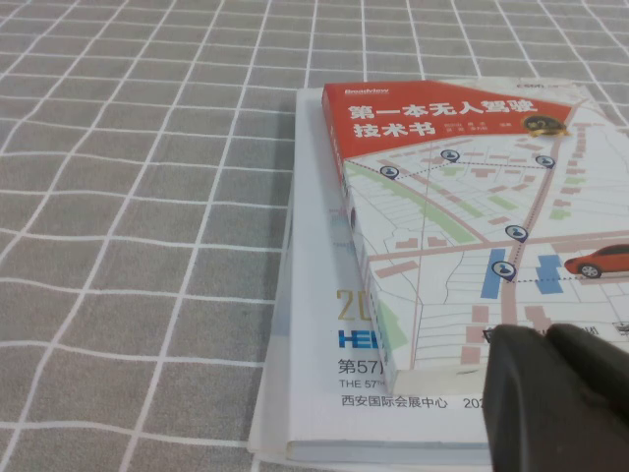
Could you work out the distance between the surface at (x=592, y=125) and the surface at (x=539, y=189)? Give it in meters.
Roughly 0.085 m
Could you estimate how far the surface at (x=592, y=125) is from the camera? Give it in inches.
Roughly 14.4 in
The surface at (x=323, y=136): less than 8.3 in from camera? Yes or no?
No
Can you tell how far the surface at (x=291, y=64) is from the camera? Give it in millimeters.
Roughly 511 mm
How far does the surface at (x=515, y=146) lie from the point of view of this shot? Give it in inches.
Roughly 13.6 in
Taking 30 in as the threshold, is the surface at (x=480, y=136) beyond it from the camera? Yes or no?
No
